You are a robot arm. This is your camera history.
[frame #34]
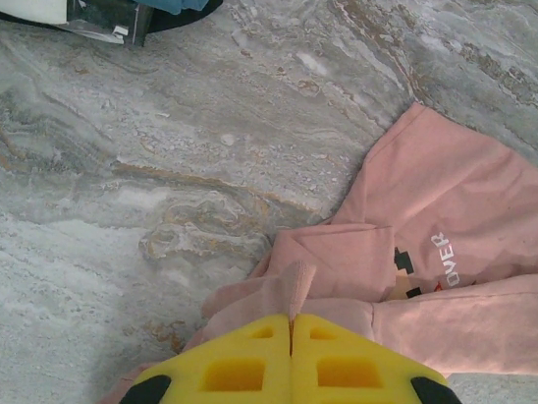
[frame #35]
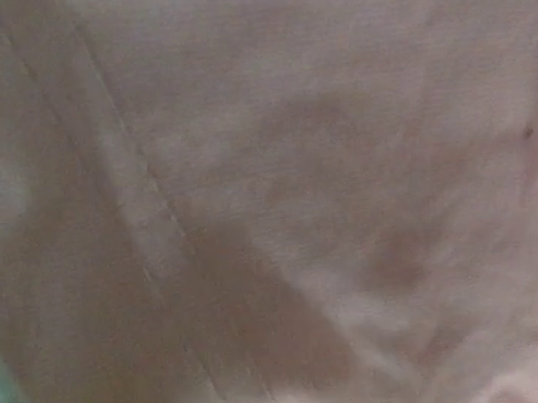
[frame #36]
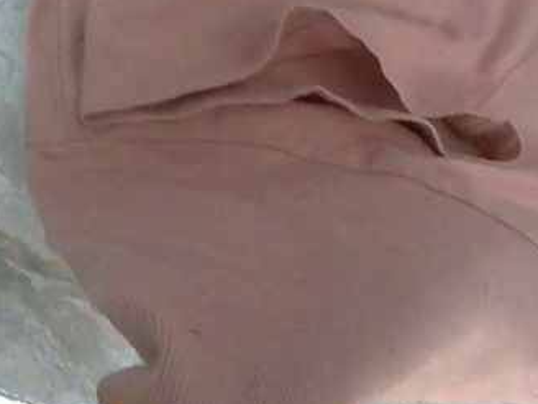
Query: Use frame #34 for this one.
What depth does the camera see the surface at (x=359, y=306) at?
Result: approx. 287 mm
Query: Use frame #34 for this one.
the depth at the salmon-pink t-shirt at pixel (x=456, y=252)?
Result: approx. 349 mm
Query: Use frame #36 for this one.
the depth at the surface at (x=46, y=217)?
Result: approx. 203 mm
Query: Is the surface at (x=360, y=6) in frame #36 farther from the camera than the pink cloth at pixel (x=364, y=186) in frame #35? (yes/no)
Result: yes
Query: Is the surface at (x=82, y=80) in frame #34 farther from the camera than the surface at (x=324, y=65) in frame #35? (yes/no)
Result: yes
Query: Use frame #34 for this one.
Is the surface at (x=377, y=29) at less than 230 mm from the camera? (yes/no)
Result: no
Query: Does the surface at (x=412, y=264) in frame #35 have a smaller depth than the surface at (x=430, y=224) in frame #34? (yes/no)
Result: yes
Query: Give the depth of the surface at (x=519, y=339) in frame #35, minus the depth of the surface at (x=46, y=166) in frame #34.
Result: -180 mm
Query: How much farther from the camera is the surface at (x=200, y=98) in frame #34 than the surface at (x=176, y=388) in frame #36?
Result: 233 mm
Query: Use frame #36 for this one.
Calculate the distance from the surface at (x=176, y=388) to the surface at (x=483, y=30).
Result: approx. 226 mm
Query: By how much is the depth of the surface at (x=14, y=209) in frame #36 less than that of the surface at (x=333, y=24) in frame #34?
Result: 149 mm
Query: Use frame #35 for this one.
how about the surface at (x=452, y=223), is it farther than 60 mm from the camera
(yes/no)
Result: yes
